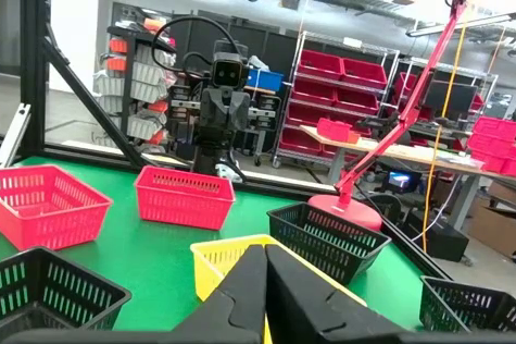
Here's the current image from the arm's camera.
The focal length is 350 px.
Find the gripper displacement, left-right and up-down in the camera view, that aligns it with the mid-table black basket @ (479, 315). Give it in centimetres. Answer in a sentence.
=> Translate 28.4 cm right and 21.5 cm down.
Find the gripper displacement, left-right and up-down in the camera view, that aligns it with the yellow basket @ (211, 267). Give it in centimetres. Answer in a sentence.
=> Translate 2.6 cm left and 12.3 cm down.
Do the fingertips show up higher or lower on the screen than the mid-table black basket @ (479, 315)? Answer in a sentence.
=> The fingertips are higher in the 2D image.
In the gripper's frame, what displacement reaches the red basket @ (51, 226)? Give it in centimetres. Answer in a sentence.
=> It's 20.4 cm left, 11.0 cm down and 25.3 cm forward.
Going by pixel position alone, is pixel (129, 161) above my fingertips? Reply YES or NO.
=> YES.
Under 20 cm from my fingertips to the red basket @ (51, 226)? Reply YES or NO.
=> NO
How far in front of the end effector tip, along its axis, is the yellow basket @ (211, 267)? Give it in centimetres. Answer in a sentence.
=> It's 19.3 cm.
